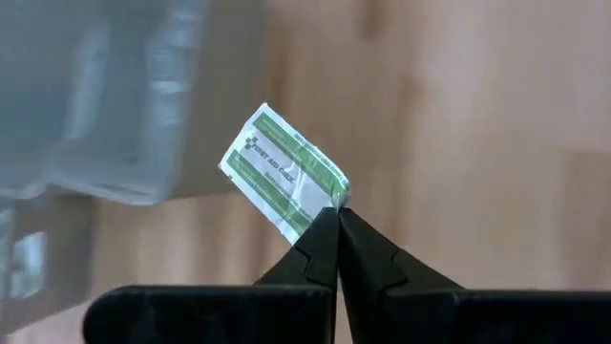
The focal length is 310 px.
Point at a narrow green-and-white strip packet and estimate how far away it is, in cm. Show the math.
Location: (287, 177)
Endpoints: (253, 202), (312, 145)
Size in pixels = sqrt((312 - 253)**2 + (202 - 145)**2) = 82 px
Physical size ~ 3.1 cm
Depth = focal length * physical size / size in pixels = 310 * 3.1 / 82 = 11.7 cm
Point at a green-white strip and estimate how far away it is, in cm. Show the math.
Location: (317, 170)
Endpoints: (260, 116), (340, 195)
Size in pixels = sqrt((340 - 260)**2 + (195 - 116)**2) = 112 px
Physical size ~ 4.3 cm
Depth = focal length * physical size / size in pixels = 310 * 4.3 / 112 = 11.9 cm
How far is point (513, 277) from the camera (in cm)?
17.4
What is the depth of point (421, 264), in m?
0.067
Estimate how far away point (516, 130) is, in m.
0.178
